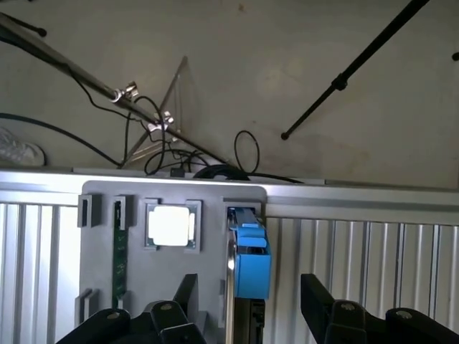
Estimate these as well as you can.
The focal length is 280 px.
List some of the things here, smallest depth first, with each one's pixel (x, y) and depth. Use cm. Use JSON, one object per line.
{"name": "blue plastic connector", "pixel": [253, 256], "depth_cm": 16.3}
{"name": "metal light stand", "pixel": [11, 33], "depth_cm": 25.5}
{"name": "green circuit board", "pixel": [120, 236], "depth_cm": 30.2}
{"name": "white square chip", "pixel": [173, 226], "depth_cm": 30.3}
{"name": "metal light stand", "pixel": [340, 83], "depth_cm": 70.6}
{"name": "white shoe", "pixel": [14, 150], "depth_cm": 106.3}
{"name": "black cable", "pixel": [211, 172], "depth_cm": 107.1}
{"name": "black cable", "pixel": [196, 153], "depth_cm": 111.4}
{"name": "black tripod leg", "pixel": [285, 135], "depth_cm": 115.0}
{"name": "black tripod leg", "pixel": [41, 31], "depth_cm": 116.8}

